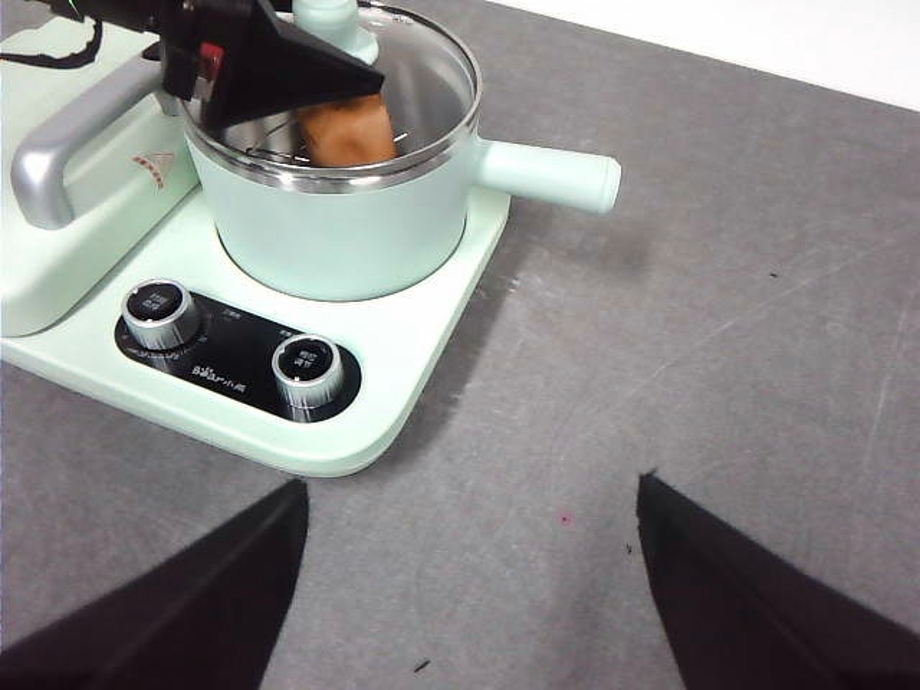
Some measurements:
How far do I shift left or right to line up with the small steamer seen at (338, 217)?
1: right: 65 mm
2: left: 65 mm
2
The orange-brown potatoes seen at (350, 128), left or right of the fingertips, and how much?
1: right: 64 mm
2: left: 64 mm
2
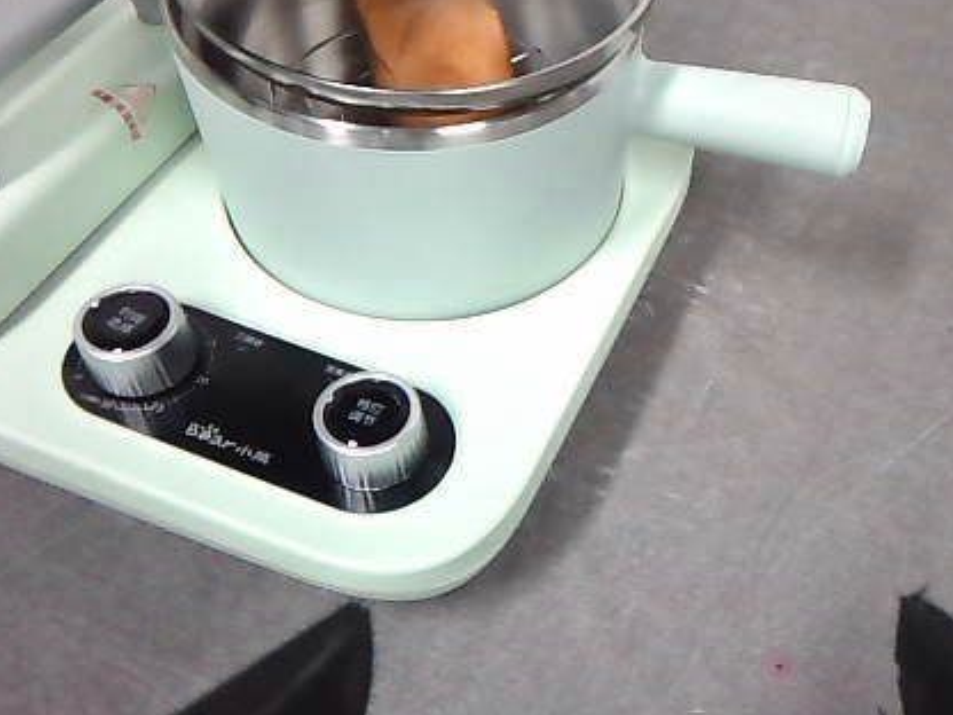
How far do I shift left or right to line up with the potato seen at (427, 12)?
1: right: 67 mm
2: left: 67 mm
2
